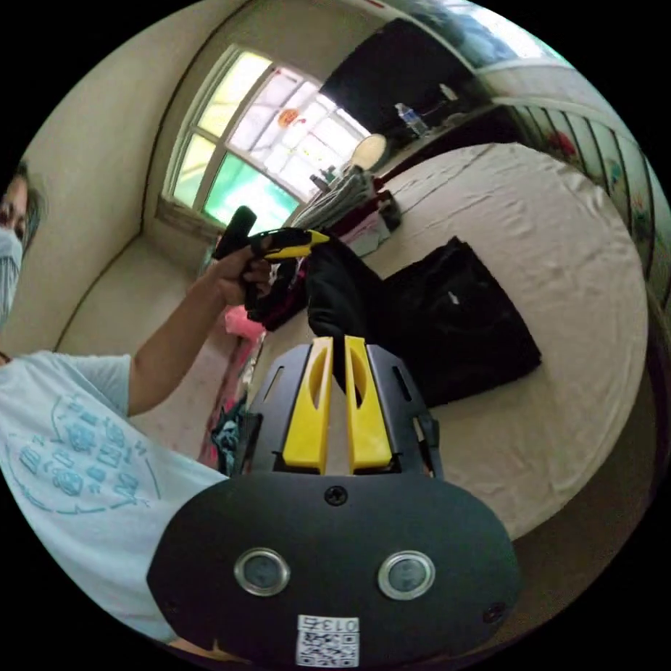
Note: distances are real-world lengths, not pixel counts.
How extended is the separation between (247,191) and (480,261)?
296.6 centimetres

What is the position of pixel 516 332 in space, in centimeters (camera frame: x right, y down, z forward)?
(25.1, -0.6, 21.5)

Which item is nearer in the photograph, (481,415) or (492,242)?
(481,415)

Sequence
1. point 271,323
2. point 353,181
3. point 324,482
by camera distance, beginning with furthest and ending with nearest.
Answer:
point 271,323 → point 353,181 → point 324,482

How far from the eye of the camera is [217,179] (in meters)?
1.985

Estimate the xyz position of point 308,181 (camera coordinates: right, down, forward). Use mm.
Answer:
(-319, -1827, 2008)

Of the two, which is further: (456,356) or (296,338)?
(296,338)

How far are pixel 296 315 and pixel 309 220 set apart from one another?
47.0 cm

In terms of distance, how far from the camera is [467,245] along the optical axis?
366 mm

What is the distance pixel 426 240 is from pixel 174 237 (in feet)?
11.850

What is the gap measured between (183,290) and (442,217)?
12.262 feet

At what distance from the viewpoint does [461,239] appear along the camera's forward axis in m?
0.407

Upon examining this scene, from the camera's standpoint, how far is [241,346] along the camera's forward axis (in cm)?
281.3

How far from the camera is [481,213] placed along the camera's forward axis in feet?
1.256

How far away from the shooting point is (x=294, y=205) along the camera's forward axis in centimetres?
227.1

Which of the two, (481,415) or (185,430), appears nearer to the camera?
(481,415)

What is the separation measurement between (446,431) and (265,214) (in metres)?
3.061

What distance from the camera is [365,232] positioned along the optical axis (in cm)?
69.8

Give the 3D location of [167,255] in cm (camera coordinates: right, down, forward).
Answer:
(-289.0, -140.7, 264.7)

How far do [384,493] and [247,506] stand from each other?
0.037m

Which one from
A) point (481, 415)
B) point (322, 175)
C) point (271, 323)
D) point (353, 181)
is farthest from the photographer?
point (322, 175)

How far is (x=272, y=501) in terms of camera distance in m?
0.041

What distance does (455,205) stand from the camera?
0.475m
